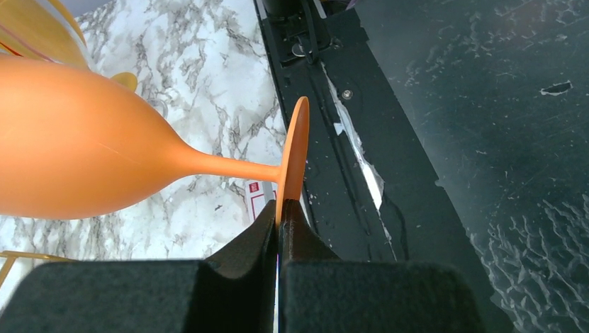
* **the surface at (364,134) or the surface at (336,16) farther away:** the surface at (336,16)
* **greater camera distance (the surface at (262,89), the surface at (567,277)):** the surface at (262,89)
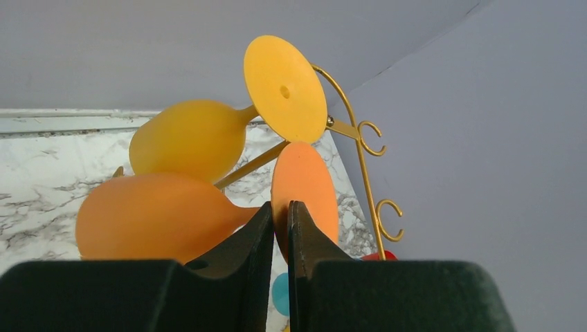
* **the surface at (50,102) or the surface at (294,259) farther away:** the surface at (50,102)
* **greater camera distance (the surface at (529,134), the surface at (77,61)):** the surface at (529,134)
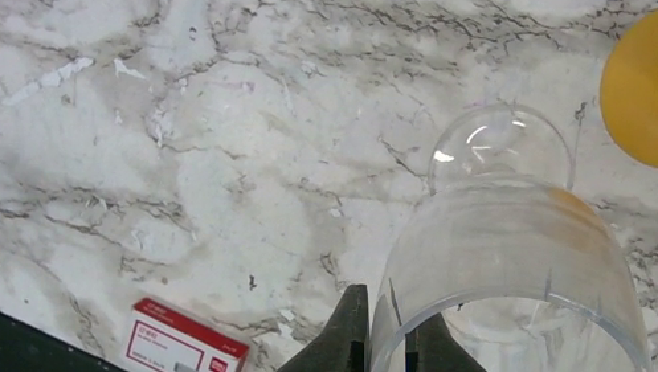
* **the surface at (11,114) or the surface at (415,334) farther away:** the surface at (11,114)
* **greater camera distance (the surface at (189,107), the surface at (493,261)):** the surface at (189,107)
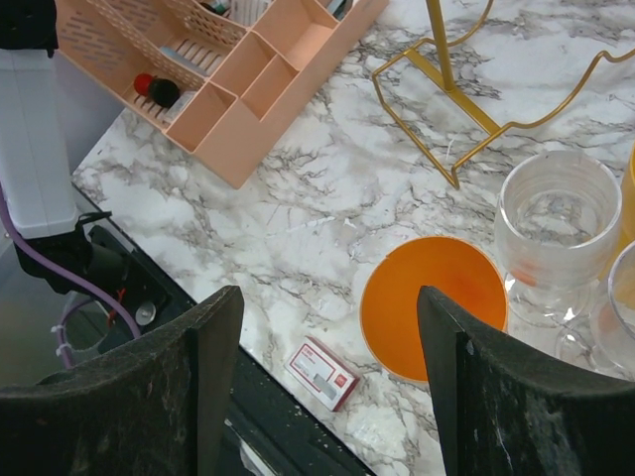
* **the surface at (560,79) or the surface at (606,311) farther away:** the surface at (560,79)
* **greater camera distance (the surface at (33,236), the surface at (164,439)):** the surface at (33,236)
